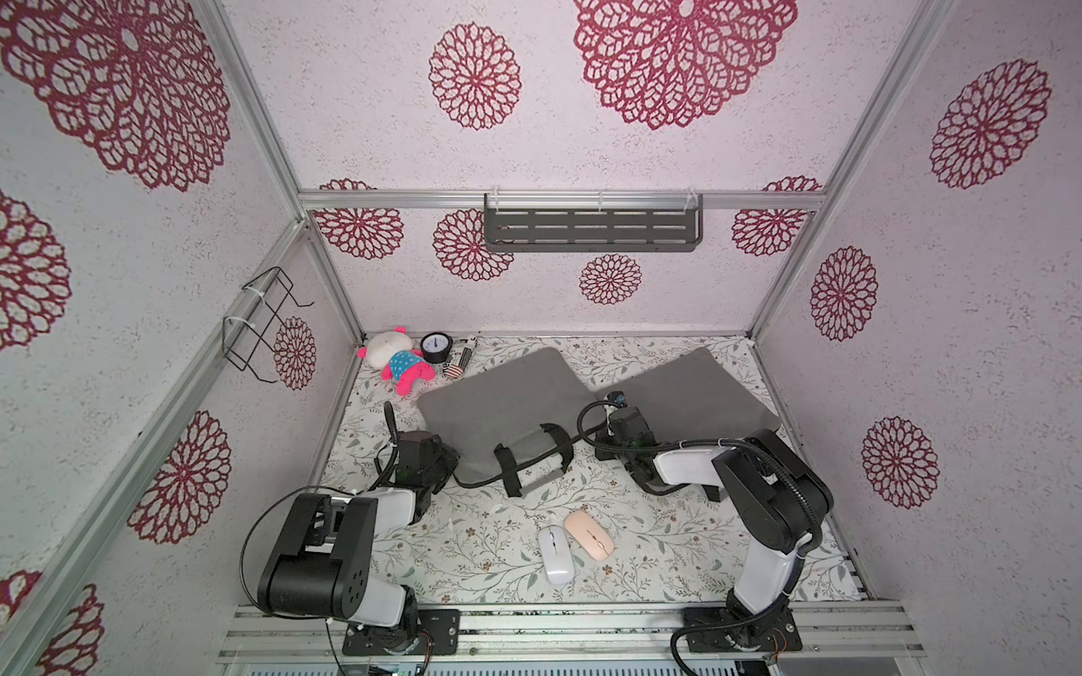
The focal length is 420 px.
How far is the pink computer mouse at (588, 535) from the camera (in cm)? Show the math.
Edges: (568, 512), (609, 558)
Real span ≈ 12.1 cm
Apparent span = √((609 - 568)² + (558 - 512)²) = 62 px
Distance from the camera = focal length × real span / apparent span = 420 × 12.1 / 62 = 82.0 cm
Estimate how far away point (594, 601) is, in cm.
79.4
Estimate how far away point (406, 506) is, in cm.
64.4
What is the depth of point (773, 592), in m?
0.597
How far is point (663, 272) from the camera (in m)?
1.133
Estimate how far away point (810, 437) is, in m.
1.061
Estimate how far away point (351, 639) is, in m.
0.746
